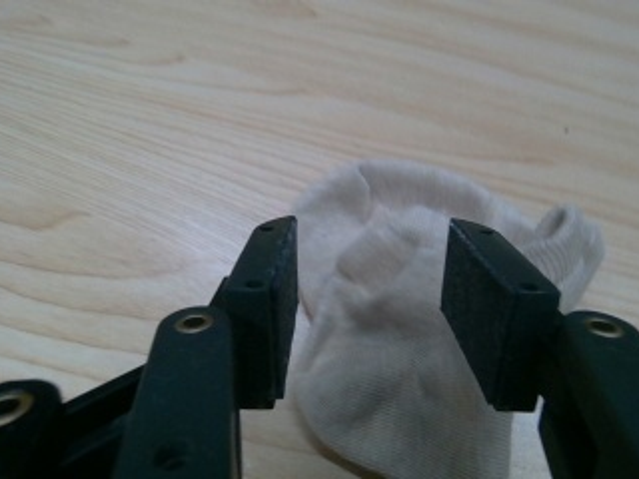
What's the camera's distance to pixel (454, 382)? 111 mm
What's the as-the-crow-flies distance from pixel (8, 336) to pixel (184, 132)? 99 mm
Distance from pixel (174, 90) to pixel (454, 382)? 173 mm
